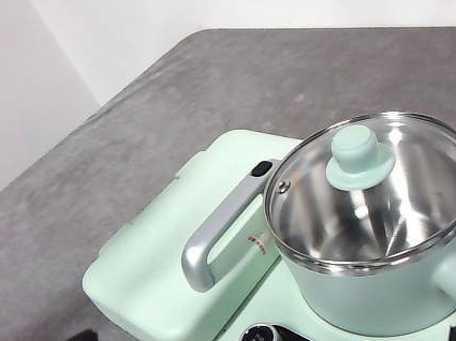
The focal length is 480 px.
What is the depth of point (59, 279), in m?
0.63
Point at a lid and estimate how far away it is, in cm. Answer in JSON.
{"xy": [379, 189], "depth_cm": 32.8}
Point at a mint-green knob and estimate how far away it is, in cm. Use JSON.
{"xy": [363, 162], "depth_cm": 32.5}
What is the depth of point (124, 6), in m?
1.17
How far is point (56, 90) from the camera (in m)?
1.51
